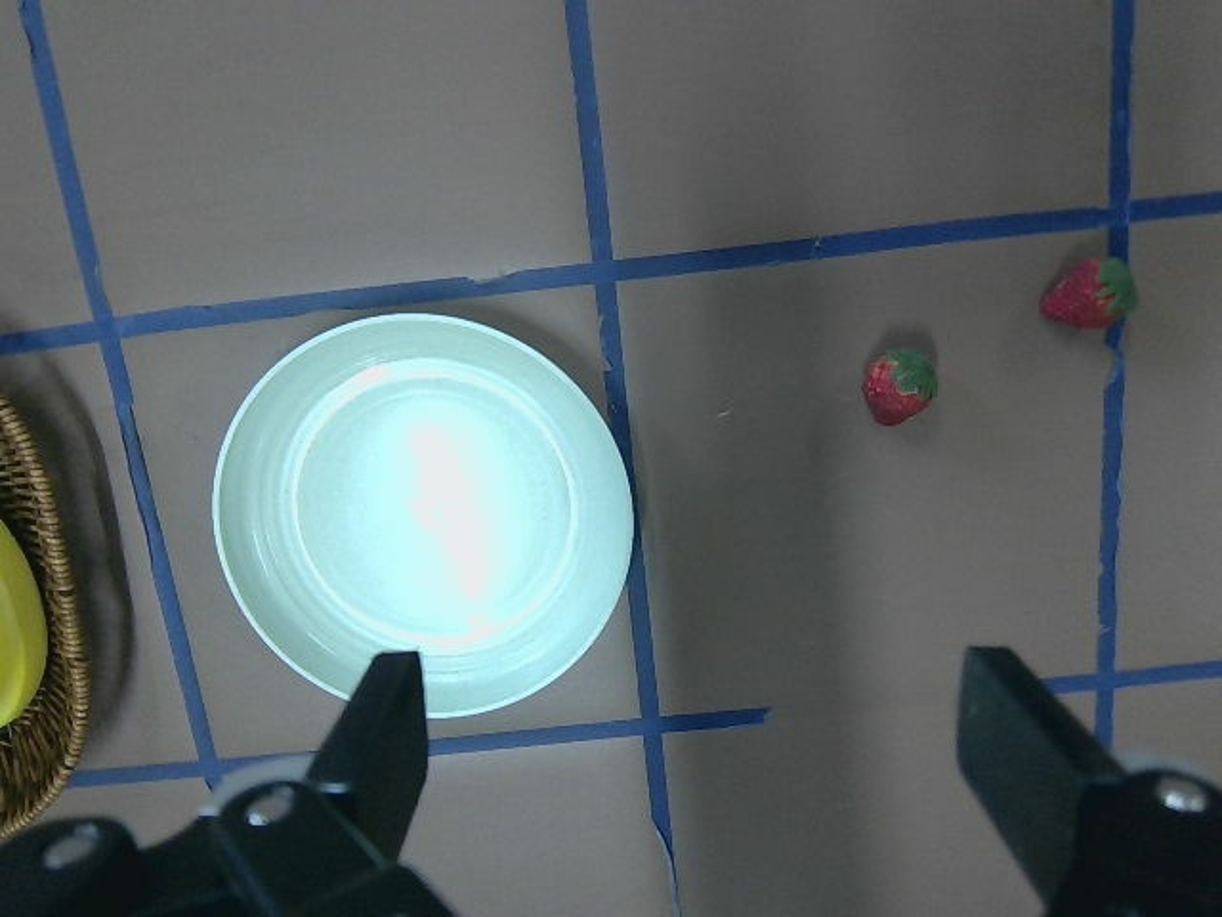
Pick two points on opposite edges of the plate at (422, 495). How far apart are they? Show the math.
Actual size: about 19.7 cm
Edge pixels: (216, 468), (627, 556)
Apparent size = sqrt((627 - 216)^2 + (556 - 468)^2) = 420 px
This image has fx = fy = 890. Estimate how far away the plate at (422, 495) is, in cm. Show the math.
Depth = focal length * actual size / apparent size = 890 * 19.7 / 420 = 41.7 cm
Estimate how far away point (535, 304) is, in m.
0.420
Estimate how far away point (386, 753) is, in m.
0.122
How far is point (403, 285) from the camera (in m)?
0.418
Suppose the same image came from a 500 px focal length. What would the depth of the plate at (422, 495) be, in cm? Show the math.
Depth = focal length * actual size / apparent size = 500 * 19.7 / 420 = 23.5 cm
